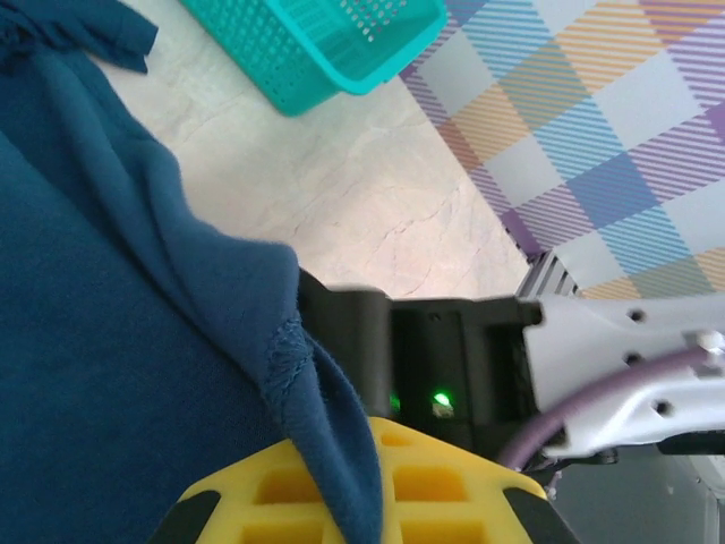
(1) Please report how much more distance separates the camera from the point at [535, 341] than from the point at [239, 487].
Solution: About 11.7cm.
(2) does the point at [654, 520] sit further than 30cm away from the lens
Yes or no?
Solution: Yes.
(3) From the camera, how far is the point at [349, 417]?
Solution: About 8.7cm.
(4) The point at [424, 241] — depth?
Solution: About 53.2cm.
(5) Checking: how far is the point at [148, 79] from my camera right now?
Solution: About 38.3cm.
(6) Is the point at [297, 440] more distant from the camera than 10cm? Yes or no?
Solution: No.
